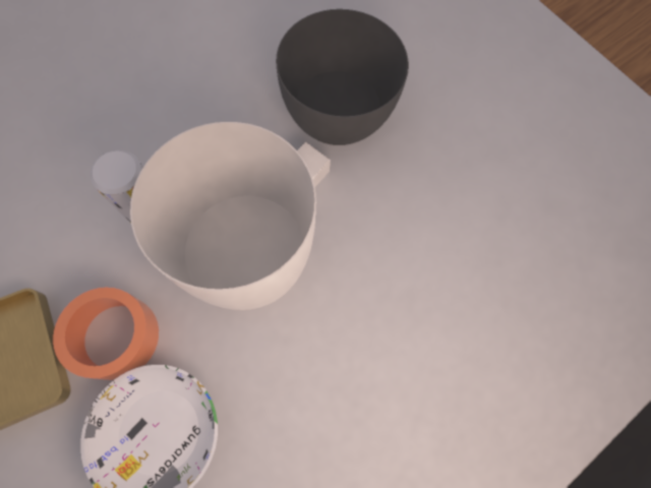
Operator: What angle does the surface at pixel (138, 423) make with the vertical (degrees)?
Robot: 90 deg
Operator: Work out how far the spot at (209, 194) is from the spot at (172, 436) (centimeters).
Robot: 29.1 cm
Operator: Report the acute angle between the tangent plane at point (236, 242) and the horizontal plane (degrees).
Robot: 0 deg
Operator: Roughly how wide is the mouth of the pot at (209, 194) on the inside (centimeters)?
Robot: 17.7 cm
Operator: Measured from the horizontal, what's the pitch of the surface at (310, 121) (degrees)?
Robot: 86 deg
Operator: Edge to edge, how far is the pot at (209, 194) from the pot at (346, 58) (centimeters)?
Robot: 8.0 cm
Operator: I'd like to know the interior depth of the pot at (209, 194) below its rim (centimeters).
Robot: 15.4 cm
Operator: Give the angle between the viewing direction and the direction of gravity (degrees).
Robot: 19 deg
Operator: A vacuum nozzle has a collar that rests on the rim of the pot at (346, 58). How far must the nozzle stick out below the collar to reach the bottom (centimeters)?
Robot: 9.6 cm
